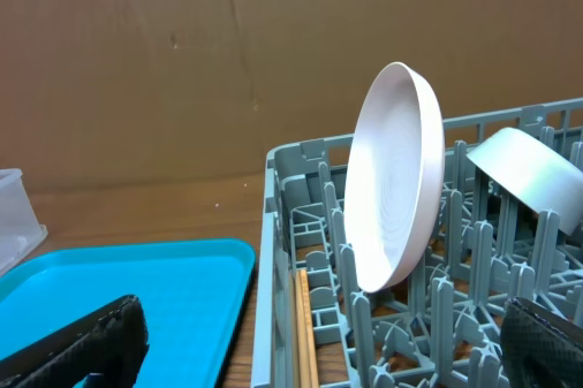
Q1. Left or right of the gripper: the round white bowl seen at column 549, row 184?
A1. Right.

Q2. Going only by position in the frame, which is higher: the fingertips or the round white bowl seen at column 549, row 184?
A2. The round white bowl seen at column 549, row 184.

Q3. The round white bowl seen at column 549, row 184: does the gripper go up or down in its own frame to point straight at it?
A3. Down.

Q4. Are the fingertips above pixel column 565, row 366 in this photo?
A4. Yes.

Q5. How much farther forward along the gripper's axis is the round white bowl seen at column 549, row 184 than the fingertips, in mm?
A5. 204 millimeters.

